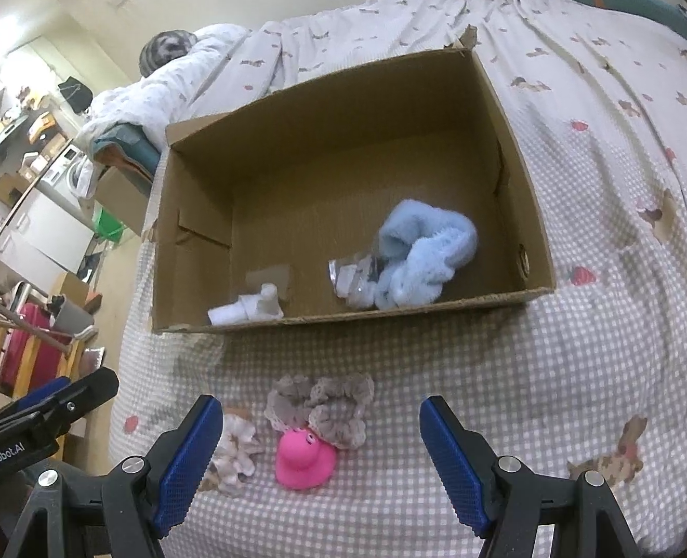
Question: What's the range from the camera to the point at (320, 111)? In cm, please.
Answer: 25.2

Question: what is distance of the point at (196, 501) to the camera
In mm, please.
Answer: 193

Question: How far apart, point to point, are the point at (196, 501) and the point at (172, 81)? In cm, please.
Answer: 89.3

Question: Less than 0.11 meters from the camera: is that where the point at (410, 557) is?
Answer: No.

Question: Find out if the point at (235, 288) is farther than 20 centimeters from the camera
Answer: Yes.

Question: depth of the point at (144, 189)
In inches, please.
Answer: 23.0

